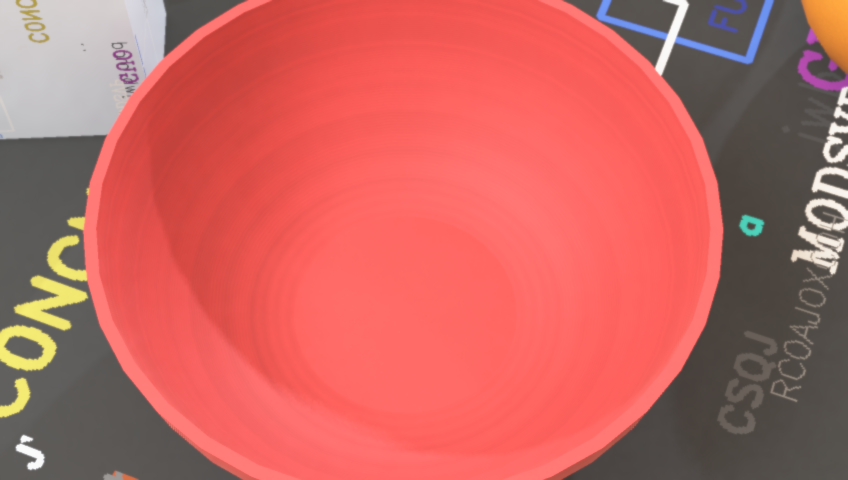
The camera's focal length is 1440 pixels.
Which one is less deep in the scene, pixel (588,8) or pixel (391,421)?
Pixel (391,421).
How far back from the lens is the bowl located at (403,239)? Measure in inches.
16.0 inches.
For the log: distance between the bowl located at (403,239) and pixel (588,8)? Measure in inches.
4.1 inches.
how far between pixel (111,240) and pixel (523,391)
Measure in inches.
4.5 inches.
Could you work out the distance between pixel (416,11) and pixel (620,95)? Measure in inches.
2.4 inches.
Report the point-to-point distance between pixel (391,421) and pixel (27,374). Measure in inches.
3.9 inches.
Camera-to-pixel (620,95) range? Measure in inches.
15.0 inches.
